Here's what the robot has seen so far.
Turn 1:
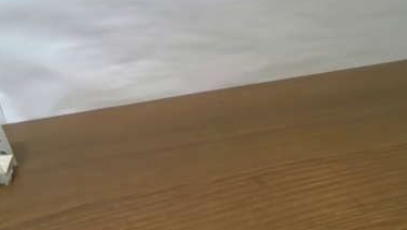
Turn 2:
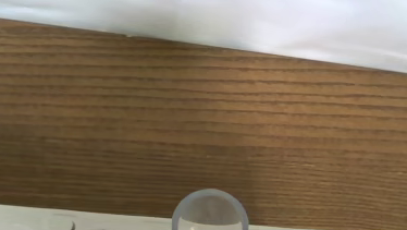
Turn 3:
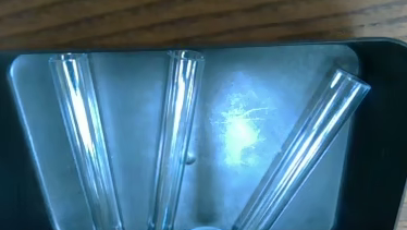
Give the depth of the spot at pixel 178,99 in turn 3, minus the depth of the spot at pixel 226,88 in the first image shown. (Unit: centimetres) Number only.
-49.4
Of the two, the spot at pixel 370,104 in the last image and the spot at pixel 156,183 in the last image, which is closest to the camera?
spot at pixel 370,104 in the last image
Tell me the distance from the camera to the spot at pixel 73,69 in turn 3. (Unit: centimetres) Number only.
16.9
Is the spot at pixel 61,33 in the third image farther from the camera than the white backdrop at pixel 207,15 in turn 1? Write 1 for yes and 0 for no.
0
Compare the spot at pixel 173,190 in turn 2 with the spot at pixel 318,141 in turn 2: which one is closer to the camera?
spot at pixel 173,190 in turn 2
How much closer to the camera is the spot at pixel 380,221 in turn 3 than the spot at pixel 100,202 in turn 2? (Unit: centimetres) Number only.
4.6
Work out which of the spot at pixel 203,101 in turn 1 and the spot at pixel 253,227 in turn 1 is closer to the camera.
spot at pixel 253,227 in turn 1
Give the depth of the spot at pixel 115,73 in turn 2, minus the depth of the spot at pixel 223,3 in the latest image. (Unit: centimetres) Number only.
8.6
